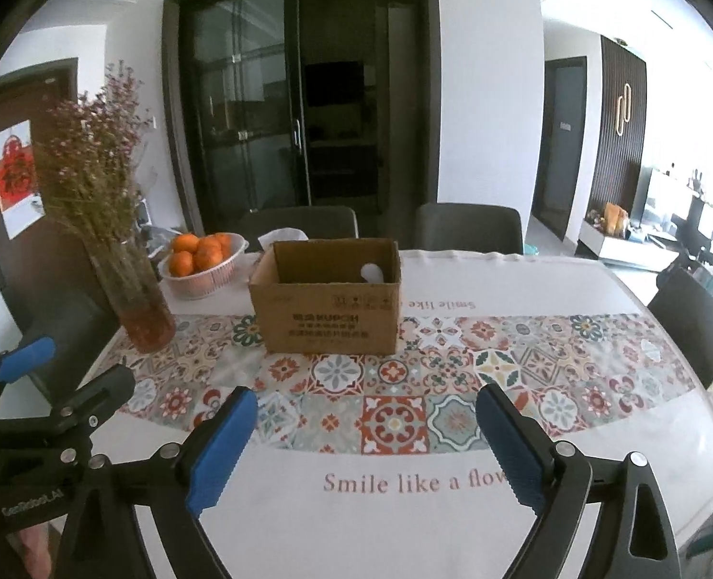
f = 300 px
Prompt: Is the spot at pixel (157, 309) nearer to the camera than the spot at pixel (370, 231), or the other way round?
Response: the spot at pixel (157, 309)

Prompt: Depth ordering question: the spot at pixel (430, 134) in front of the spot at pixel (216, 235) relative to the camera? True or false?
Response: false

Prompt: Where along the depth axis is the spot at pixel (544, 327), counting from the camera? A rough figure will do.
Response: 53 centimetres

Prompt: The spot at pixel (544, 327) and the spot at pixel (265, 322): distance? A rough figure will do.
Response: 55 centimetres

